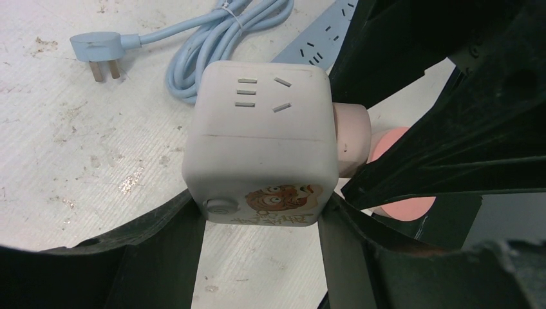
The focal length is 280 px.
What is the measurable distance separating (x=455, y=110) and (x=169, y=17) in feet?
0.869

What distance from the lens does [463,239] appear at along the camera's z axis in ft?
1.167

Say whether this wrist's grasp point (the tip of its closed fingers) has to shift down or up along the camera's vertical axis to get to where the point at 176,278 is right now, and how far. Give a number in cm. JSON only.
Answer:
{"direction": "down", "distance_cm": 2.8}

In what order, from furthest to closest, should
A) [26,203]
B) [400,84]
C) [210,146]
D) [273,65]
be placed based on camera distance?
[26,203]
[400,84]
[273,65]
[210,146]

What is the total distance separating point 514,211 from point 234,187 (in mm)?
463

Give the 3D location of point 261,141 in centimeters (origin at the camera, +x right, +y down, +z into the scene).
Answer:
(-0.3, -0.6, 9.8)

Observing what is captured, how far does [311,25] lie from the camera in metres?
0.282

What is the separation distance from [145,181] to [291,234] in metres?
0.151

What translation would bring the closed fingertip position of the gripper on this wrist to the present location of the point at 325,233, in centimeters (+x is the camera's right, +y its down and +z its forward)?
(2.9, 1.7, -2.6)

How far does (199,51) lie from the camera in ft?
0.770

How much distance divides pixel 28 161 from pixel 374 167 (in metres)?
0.263

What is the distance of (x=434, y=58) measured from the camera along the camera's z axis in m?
0.131

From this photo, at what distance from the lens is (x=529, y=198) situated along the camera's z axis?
0.400 m

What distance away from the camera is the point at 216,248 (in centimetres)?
26.4

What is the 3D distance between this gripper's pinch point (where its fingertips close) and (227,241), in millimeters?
139

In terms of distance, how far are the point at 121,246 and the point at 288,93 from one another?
0.077m

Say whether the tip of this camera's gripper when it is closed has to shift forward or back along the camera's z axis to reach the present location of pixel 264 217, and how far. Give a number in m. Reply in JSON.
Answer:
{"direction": "back", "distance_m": 0.026}

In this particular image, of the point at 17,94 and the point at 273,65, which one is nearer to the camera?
the point at 273,65

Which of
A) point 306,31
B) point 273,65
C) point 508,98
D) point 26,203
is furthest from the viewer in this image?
point 306,31

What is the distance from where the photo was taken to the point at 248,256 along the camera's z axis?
0.273 metres

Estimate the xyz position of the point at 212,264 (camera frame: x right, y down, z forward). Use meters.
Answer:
(-0.056, 0.101, 0.262)

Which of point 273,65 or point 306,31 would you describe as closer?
point 273,65

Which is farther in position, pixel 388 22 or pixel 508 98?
pixel 388 22

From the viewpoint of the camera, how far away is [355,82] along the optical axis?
0.132 metres

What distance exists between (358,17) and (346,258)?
101mm

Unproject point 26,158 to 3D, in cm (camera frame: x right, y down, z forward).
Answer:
(-19.8, 0.1, 22.3)

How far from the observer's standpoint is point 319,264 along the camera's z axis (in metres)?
0.296
